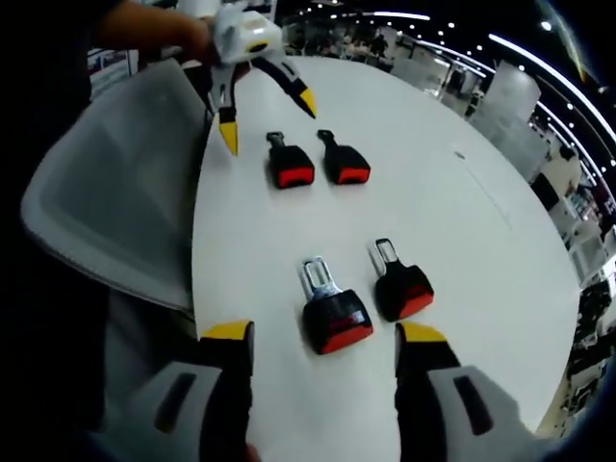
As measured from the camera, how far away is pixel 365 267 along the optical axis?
0.678 ft

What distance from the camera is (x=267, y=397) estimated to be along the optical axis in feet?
0.411

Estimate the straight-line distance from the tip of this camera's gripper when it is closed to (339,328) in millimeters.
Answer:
26

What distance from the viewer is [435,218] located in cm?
26.3

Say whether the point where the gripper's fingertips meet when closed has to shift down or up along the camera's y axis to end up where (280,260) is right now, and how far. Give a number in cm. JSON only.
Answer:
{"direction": "up", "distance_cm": 3.7}

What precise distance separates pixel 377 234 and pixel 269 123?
0.307m

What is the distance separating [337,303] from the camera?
15.7 centimetres

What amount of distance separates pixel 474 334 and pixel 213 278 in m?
0.304

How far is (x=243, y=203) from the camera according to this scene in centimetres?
23.4

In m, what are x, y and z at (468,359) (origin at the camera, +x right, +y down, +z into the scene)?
(0.177, 0.144, 0.150)

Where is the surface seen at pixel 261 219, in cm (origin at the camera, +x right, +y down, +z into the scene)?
(-6.0, -1.7, 22.4)

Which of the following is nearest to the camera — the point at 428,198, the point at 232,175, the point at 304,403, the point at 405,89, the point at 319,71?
the point at 304,403

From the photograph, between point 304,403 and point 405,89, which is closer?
point 304,403

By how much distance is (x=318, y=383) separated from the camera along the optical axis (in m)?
0.138

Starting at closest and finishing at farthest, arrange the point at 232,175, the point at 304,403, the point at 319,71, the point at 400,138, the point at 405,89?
the point at 304,403 < the point at 232,175 < the point at 400,138 < the point at 319,71 < the point at 405,89

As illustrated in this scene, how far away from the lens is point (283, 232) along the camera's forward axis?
0.716 feet

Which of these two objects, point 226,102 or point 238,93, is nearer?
point 226,102

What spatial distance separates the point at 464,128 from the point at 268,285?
1.042 metres

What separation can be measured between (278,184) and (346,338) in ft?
0.633

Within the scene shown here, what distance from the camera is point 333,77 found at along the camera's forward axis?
2.343ft

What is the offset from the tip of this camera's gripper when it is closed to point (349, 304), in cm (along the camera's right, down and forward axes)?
(2.4, -0.5, 3.2)

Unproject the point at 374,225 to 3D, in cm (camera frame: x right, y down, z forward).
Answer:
(7.3, -1.2, 24.0)

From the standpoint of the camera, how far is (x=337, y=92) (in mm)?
549

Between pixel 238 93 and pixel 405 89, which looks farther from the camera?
pixel 405 89

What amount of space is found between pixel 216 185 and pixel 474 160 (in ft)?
2.191

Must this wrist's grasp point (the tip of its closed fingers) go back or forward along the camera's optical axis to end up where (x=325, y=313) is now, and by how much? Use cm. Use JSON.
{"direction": "forward", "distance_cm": 2.6}

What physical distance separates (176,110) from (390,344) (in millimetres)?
443
